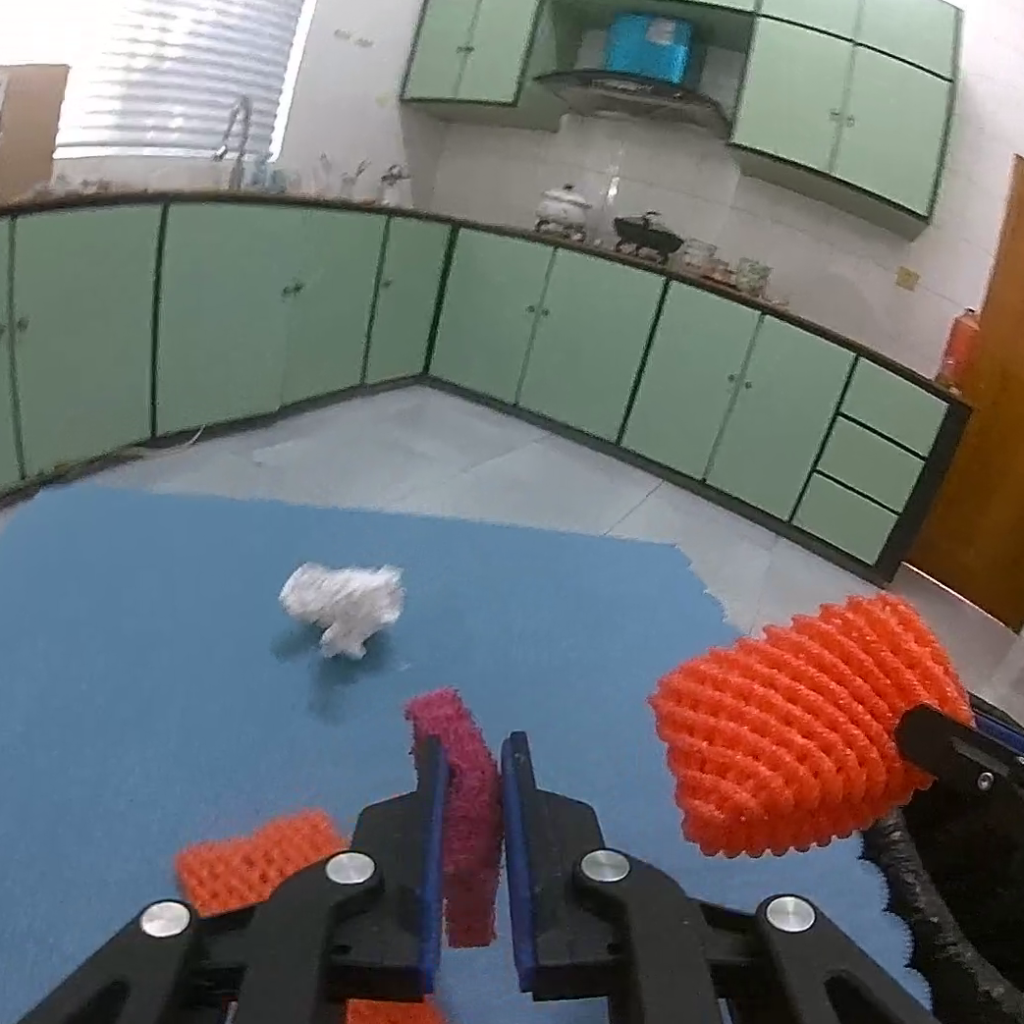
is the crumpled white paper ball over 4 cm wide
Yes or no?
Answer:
Yes.
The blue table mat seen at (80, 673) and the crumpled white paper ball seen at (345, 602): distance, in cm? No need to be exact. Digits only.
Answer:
15
